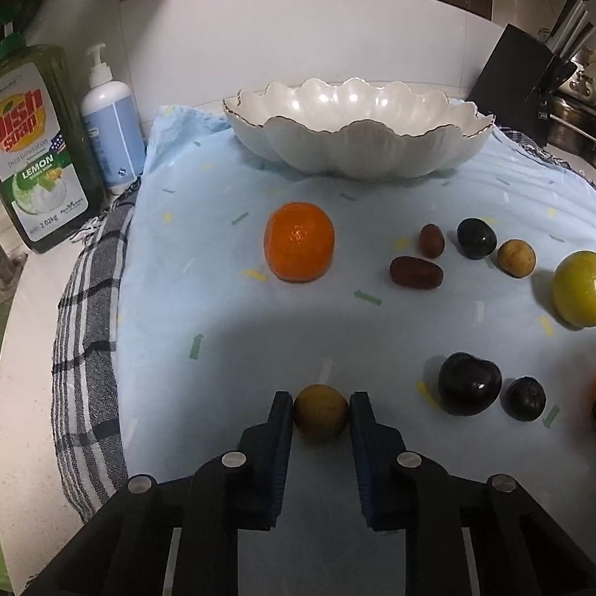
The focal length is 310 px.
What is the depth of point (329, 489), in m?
0.109
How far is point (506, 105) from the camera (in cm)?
39.5
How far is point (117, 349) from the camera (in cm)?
14.7
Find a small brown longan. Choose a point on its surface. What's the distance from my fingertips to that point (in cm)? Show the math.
Where the fingertips would meet: pixel (320, 402), depth ≈ 13.1 cm
Small brown longan: pixel (320, 412), depth ≈ 11.5 cm
Forward = object depth − fingertip depth = 11.5 − 13.1 = -1.6 cm
Right of the fingertips ≈ 0.0 cm
Down from the fingertips ≈ 0.0 cm
Straight-line distance = √(forward² + right² + down²) = √((-1.6)² + 0.0² + 0.0²) = 1.6 cm
